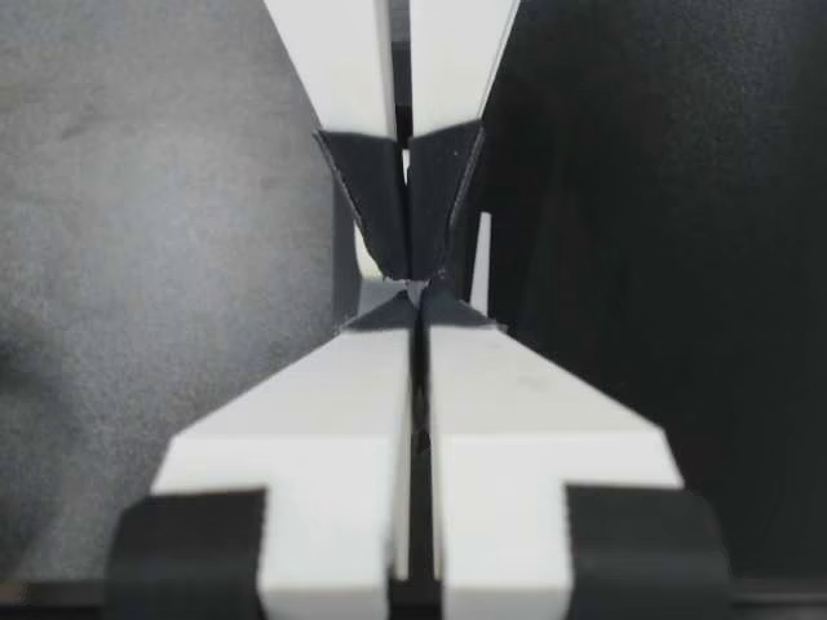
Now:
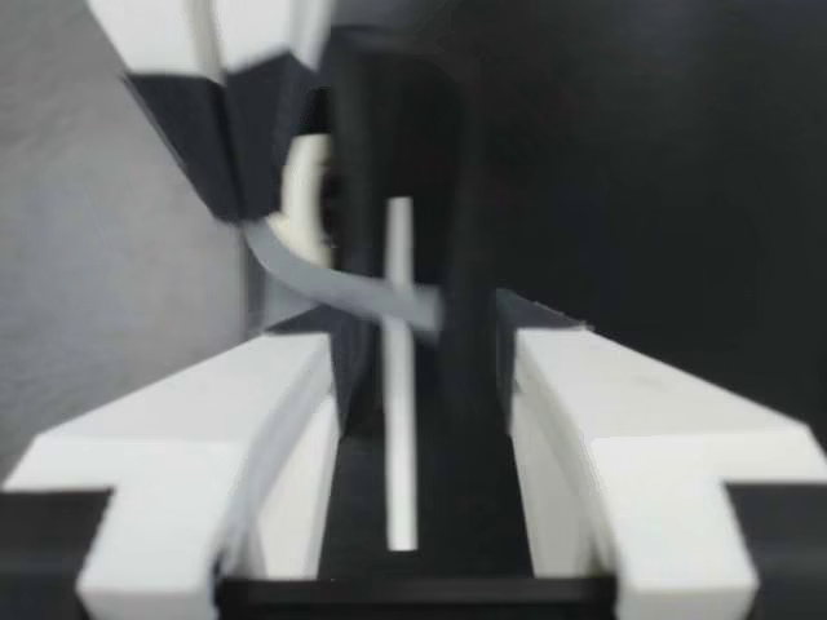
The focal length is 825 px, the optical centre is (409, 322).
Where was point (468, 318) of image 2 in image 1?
[543, 336]
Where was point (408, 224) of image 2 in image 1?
[488, 236]
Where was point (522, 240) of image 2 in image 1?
[604, 266]
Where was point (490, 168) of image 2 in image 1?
[579, 192]
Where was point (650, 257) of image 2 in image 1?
[729, 294]
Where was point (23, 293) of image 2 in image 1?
[106, 271]
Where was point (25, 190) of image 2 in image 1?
[115, 170]
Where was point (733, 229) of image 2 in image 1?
[813, 274]
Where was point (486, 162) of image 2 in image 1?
[575, 185]
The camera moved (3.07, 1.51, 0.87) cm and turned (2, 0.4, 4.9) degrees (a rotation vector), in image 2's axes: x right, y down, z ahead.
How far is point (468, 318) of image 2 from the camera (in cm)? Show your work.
In image 1: (543, 336)
Lens distortion: small
Corrected for the turn = (543, 336) rotated by (-2, -0.4, -4.9) degrees = (539, 354)
Disparity in x = 539 - 468 = 71 px
Pixels from centre = 539 - 409 = 130 px
Depth = (focal length × move right - pixels from centre × move ahead) / disparity = (825 × 3.07 - 130 × 0.87) / 71 = (2532.75 - 113.1) / 71 = 2419.65 / 71 = 34.1 cm
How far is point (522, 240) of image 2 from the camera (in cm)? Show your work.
In image 1: (604, 266)
Lens distortion: small
Corrected for the turn = (604, 266) rotated by (-2, -0.4, -4.9) degrees = (593, 279)
Disparity in x = 593 - 522 = 71 px
Pixels from centre = 593 - 409 = 184 px
Depth = (focal length × move right - pixels from centre × move ahead) / disparity = (825 × 3.07 - 184 × 0.87) / 71 = (2532.75 - 160.08) / 71 = 2372.67 / 71 = 33.4 cm
